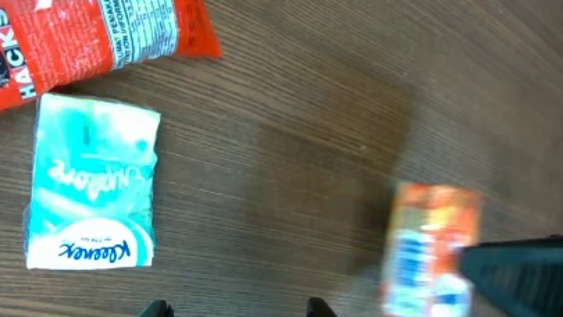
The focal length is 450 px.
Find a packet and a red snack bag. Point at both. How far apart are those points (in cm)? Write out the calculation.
Packet: at (89, 212), depth ≈ 18.8 cm
Red snack bag: at (9, 3), depth ≈ 16.0 cm
Offset in the image plane ≈ 8.0 cm
Depth offset = 18.8 − 16.0 = 2.8 cm
Total distance = √(offset in the image plane² + depth offset²) = √(8.0² + 2.8²) = 8.5 cm
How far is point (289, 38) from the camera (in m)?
0.261
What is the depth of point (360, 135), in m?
0.298
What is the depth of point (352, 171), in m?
0.299
